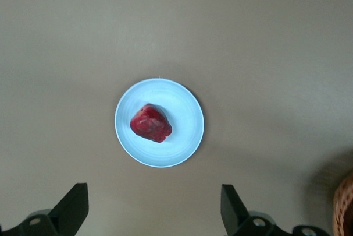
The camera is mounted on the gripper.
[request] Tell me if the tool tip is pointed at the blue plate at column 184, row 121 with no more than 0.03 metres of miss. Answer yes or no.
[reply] No.
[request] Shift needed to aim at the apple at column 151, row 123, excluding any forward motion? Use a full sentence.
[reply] For the TCP to aim directly at the apple at column 151, row 123, the required in-plane correction is 0.024 metres left and 0.014 metres up.
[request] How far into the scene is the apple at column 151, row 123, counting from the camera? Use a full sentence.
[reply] The distance from the camera to the apple at column 151, row 123 is 0.449 metres.
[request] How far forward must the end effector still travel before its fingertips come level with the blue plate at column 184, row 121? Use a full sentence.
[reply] Only counting the approach direction, the blue plate at column 184, row 121 is forward of the fingertip plane by 0.341 metres.
